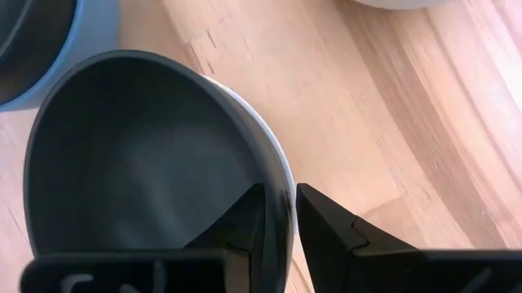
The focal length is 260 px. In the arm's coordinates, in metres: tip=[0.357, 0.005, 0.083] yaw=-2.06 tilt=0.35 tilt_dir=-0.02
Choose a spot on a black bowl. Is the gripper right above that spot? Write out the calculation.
Black bowl: at (139, 163)
Going straight down, the gripper lands at: (292, 167)
Gap right in the picture ≈ -0.092 m
Gap up in the picture ≈ 0.007 m
Picture right, in the arm's axes = (cos(yaw), sin(yaw)) = (cos(-2.06), sin(-2.06)) = (-0.470, -0.883)
Picture up, in the arm's axes = (-sin(yaw), cos(yaw)) = (0.883, -0.470)
Move = gap right × picture right + gap up × picture up = -0.092 × (-0.470, -0.883) + 0.007 × (0.883, -0.470) = (0.049, 0.078) m
New position = tip + move = (0.357, 0.005) + (0.049, 0.078) = (0.406, 0.083) m
Distance to move = √(0.049² + 0.078²) = 0.092 m
Lined up (within 0.02 m)? 0.092 ≥ 0.02, so no
